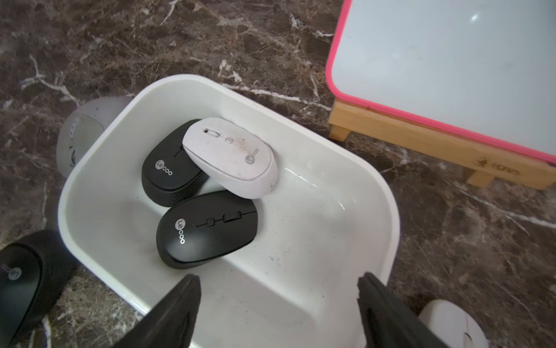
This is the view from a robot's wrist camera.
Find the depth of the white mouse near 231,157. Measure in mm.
181
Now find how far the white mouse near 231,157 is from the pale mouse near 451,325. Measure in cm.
23.1
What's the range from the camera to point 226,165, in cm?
17.8
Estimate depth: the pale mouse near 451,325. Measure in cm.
16.2
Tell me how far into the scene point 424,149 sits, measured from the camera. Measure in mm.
178
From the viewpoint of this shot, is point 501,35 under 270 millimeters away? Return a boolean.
True
